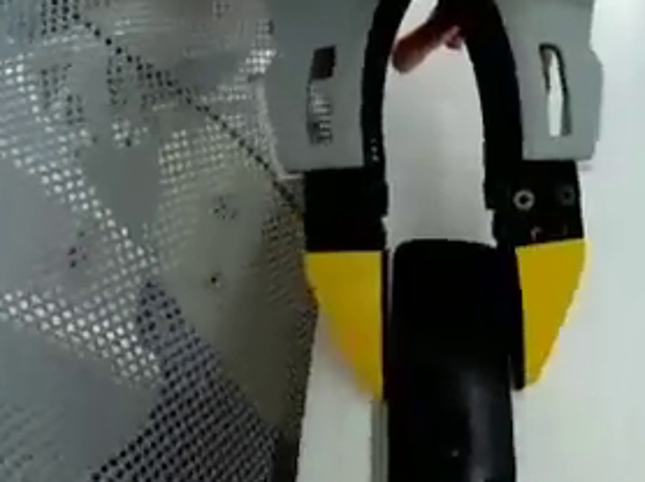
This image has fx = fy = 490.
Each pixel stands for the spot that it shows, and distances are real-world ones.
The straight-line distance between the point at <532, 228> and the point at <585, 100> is 40 millimetres.
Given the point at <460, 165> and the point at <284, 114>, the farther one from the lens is the point at <460, 165>.
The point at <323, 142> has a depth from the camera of 131 millimetres.
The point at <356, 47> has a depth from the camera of 125 millimetres.
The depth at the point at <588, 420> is 132 millimetres.
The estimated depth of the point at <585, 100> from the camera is 117 millimetres.
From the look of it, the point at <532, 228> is 124 millimetres from the camera.
